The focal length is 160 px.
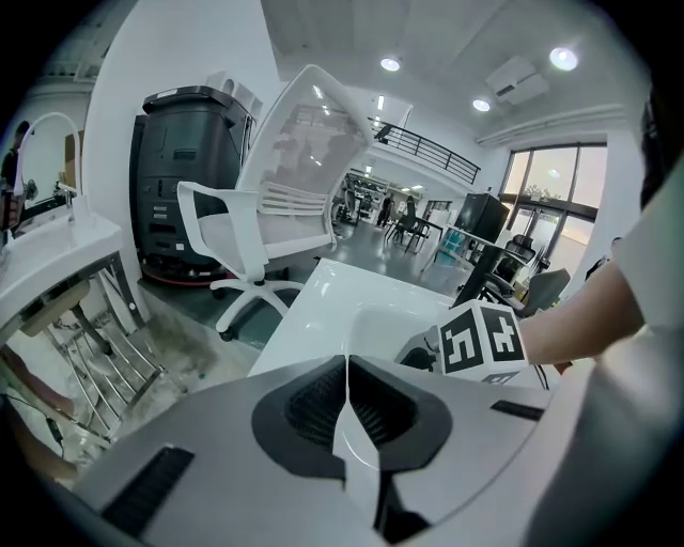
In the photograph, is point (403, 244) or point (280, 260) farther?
point (403, 244)

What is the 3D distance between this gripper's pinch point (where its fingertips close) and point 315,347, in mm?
84

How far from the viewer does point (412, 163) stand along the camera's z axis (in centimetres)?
443.4

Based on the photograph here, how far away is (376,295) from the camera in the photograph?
0.319m

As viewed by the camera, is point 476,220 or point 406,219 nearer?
point 476,220

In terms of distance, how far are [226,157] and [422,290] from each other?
105.8cm

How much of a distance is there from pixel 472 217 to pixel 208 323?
2.382m

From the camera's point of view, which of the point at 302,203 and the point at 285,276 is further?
the point at 285,276

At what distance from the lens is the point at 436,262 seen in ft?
10.545

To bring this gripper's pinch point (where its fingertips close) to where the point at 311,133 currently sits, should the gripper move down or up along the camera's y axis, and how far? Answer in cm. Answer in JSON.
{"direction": "up", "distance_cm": 42.8}

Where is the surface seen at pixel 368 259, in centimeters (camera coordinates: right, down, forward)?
(31.0, -22.8, 210.1)

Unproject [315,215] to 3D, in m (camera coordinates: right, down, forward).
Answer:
(-0.115, -0.246, 0.621)

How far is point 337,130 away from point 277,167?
21.2cm

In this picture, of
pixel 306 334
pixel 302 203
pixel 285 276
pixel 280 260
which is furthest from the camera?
pixel 285 276

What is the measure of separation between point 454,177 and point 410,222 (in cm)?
346.9

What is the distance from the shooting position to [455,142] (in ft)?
12.675

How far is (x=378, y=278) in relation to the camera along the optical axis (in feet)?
1.241

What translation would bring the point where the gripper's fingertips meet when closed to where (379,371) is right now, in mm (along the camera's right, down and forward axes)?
(12, -1, -28)

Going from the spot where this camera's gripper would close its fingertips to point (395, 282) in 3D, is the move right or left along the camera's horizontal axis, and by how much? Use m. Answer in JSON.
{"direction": "right", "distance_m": 0.116}

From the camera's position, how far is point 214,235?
0.444 m

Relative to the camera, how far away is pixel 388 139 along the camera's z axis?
426.1 cm

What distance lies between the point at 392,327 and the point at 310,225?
1.556ft

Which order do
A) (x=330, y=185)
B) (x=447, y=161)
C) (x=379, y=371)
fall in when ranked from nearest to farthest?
1. (x=379, y=371)
2. (x=330, y=185)
3. (x=447, y=161)

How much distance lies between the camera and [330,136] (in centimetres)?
38.6

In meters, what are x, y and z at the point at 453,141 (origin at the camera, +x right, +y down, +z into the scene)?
(3.659, -4.540, 3.868)

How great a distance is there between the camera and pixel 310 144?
14.51 inches

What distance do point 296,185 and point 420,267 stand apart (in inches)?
97.38
